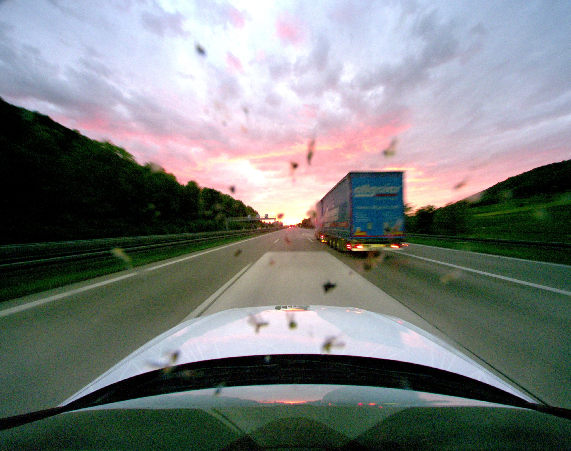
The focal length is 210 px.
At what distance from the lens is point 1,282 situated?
5.35 metres

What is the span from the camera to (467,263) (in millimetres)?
7973

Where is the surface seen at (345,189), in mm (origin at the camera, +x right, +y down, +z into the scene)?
(2792, -1731, 10699)

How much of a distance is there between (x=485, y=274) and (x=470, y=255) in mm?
4544

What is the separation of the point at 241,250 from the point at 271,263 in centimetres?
555

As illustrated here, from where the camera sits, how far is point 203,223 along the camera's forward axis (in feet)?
251

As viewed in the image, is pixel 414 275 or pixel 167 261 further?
pixel 167 261

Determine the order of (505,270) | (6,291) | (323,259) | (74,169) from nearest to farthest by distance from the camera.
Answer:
(6,291), (505,270), (323,259), (74,169)

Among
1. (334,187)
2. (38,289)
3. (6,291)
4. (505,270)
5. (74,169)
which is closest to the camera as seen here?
(6,291)

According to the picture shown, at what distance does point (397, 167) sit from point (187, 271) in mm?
8968

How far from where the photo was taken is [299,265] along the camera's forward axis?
820 cm

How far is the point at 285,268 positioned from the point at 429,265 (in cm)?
526

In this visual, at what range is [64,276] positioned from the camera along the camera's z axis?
245 inches

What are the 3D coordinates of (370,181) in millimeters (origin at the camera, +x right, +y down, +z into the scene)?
(3295, -1716, 8678)

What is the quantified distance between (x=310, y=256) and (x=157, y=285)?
22.5 feet

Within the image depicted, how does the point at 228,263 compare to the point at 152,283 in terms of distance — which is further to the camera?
the point at 228,263

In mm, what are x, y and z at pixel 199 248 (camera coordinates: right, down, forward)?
(-6254, 1658, 14911)

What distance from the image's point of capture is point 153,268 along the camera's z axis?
817cm

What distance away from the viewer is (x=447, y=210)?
55.5m

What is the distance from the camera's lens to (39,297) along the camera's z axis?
4.77 metres

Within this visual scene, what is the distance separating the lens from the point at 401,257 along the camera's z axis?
9.96 m

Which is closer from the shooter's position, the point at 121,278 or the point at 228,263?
the point at 121,278

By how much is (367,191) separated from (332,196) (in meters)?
5.31
